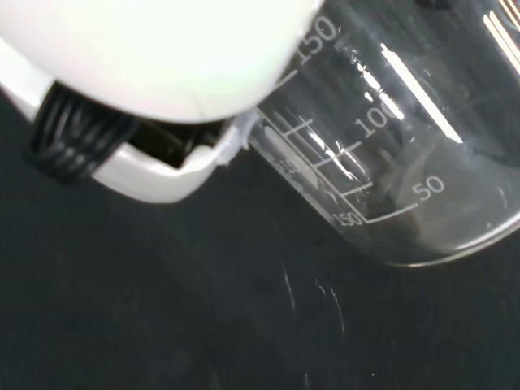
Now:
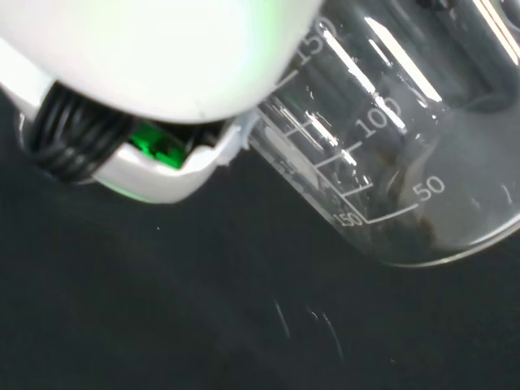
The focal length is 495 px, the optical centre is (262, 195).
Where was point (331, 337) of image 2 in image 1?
[336, 315]
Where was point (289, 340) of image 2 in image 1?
[293, 315]
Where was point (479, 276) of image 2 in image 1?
[487, 263]
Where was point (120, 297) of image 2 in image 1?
[115, 254]
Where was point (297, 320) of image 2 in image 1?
[304, 294]
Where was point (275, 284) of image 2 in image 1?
[284, 254]
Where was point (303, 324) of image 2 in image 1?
[309, 299]
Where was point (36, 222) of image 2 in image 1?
[22, 155]
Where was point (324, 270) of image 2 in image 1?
[337, 243]
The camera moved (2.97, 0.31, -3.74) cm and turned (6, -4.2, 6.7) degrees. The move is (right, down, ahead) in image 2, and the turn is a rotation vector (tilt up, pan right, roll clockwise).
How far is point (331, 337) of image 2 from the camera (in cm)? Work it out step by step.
In image 1: (336, 315)
Lens distortion: small
Without the rotation = (336, 315) rotated by (-6, 4.2, -6.7) degrees = (394, 361)
Shift in x = 394 - 331 = 63 px
Pixels from centre = 394 - 262 = 132 px
Depth = (focal length * move right - pixels from centre * move ahead) / shift = (495 * 2.97 - 132 * (-3.74)) / 63 = (1470.15 - (-493.68)) / 63 = 1963.83 / 63 = 31.2 cm
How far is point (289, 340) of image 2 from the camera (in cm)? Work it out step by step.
In image 1: (293, 315)
Lens distortion: small
Without the rotation = (293, 315) rotated by (-6, 4.2, -6.7) degrees = (349, 366)
Shift in x = 349 - 289 = 60 px
Pixels from centre = 349 - 262 = 87 px
Depth = (focal length * move right - pixels from centre * move ahead) / shift = (495 * 2.97 - 87 * (-3.74)) / 60 = (1470.15 - (-325.38)) / 60 = 1795.53 / 60 = 29.9 cm
